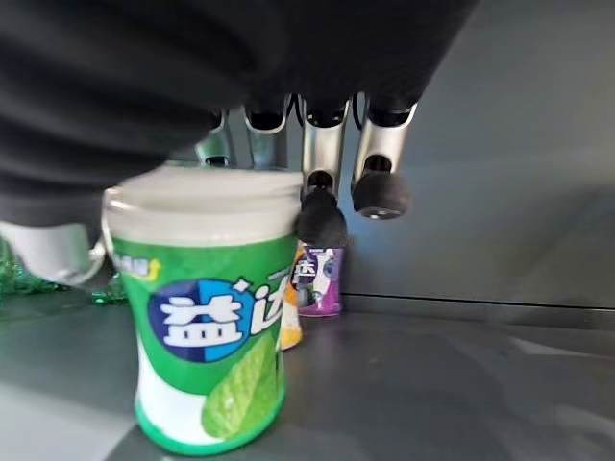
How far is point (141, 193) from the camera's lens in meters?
0.074

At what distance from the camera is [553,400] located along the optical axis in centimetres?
13.8

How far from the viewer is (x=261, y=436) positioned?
0.107 meters

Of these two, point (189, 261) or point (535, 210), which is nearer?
point (189, 261)

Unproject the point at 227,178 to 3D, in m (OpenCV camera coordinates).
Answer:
(-0.017, -0.017, 0.076)

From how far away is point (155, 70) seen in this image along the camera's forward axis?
0.159 ft

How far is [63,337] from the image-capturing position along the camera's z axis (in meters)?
0.226

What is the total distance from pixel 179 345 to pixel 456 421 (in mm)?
113

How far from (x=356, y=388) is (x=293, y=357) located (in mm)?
50

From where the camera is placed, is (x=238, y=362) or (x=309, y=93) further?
(x=238, y=362)

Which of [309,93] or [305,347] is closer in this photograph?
[309,93]

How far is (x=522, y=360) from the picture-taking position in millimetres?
186

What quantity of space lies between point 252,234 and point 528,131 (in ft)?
1.005

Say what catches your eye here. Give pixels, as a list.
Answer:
- green gum jar (211, 317)

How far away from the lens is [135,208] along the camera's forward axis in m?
0.076

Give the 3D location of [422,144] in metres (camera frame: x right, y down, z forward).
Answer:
(0.128, -0.100, 0.302)

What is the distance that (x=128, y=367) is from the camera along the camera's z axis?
17.7 cm

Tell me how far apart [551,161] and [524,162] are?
0.020 meters
